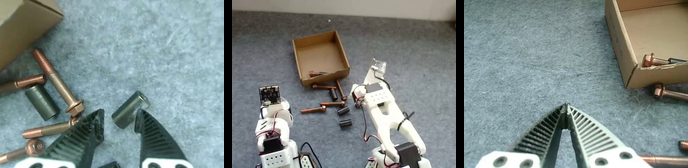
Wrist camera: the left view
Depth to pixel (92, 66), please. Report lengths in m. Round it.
Roughly 0.15 m.
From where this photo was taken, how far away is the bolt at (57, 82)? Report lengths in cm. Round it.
Roughly 15 cm.
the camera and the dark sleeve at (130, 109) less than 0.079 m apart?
No.
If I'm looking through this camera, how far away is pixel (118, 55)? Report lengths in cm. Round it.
Roughly 14 cm.
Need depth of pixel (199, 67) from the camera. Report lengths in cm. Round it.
Roughly 13 cm.
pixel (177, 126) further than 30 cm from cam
No.
